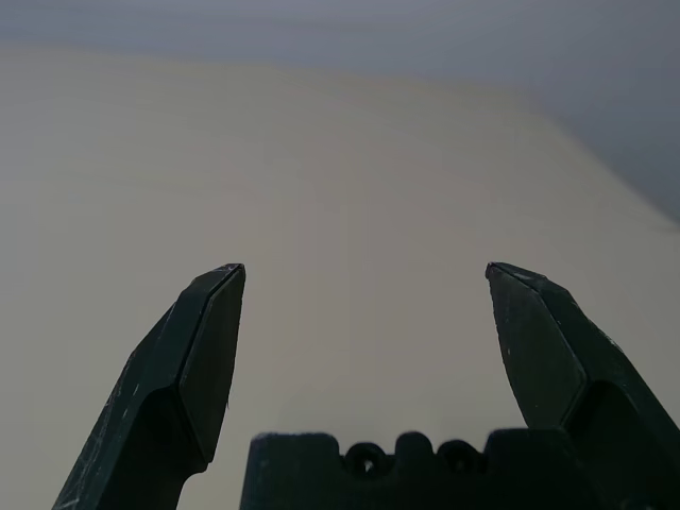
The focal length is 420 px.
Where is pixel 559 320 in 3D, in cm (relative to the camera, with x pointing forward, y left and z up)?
(8.7, -4.7, -1.4)

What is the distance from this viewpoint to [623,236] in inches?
14.39

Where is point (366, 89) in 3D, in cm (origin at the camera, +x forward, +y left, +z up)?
(62.8, -4.9, 24.8)

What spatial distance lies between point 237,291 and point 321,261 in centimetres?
20.7

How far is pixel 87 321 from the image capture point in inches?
10.01

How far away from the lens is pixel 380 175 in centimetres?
44.6

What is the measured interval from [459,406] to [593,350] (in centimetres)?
14.7

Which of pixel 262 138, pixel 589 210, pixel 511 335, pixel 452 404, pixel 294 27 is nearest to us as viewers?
pixel 511 335

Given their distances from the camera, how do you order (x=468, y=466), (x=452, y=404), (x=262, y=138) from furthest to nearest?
(x=262, y=138) → (x=452, y=404) → (x=468, y=466)

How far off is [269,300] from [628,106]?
2.195 feet

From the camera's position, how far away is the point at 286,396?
0.705 feet

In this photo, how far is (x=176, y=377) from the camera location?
0.072 metres

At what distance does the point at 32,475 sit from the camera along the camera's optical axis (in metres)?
0.178

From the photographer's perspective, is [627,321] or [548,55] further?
[548,55]

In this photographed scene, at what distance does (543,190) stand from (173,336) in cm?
44.4

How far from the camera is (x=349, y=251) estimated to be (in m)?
0.329

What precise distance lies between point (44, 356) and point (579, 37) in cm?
72.3

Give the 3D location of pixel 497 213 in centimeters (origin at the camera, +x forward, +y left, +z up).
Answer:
(39.2, -15.5, 3.9)

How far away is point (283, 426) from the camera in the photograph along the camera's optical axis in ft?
0.661

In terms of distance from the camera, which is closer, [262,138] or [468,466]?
[468,466]

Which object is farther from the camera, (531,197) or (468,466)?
(531,197)

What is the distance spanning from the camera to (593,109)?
64.5 cm

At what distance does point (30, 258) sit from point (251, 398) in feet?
0.694
